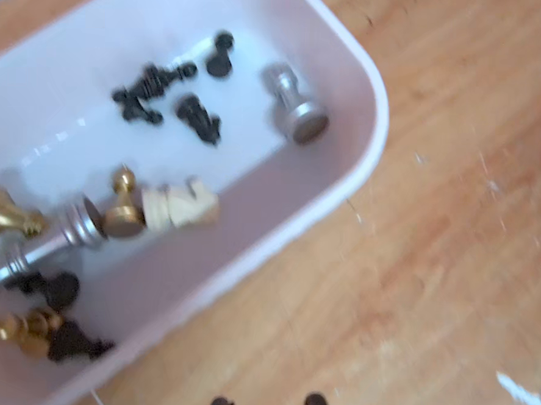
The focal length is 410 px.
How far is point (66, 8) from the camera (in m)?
0.310
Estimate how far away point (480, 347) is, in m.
0.212
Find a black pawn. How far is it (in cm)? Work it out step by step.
Location: (218, 65)
Edges: (217, 78), (221, 32)
Size in the image = sqrt((221 - 217)^2 + (78 - 32)^2) = 46 px
Actual size: about 3.1 cm
Distance = focal length * actual size / size in the image = 410 * 3.1 / 46 = 27.6 cm
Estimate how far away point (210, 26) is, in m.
0.272
